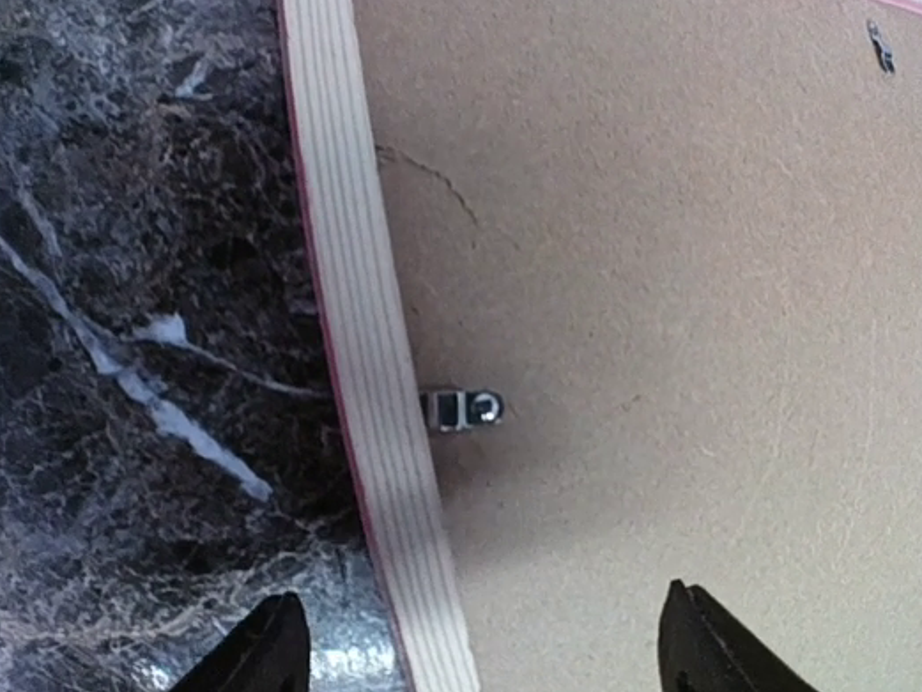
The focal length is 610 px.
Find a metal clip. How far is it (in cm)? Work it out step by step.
Position in the image: (453, 411)
Opposite edges: (423, 411), (503, 411)
Span in the image = 503 - 423 = 80 px
True span ≈ 1.7 cm
Distance from the camera = focal length * true span / span in the image = 610 * 1.7 / 80 = 13.0 cm
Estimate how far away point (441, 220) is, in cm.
12.6
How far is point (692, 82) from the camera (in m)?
0.149
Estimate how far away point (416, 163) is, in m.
0.126
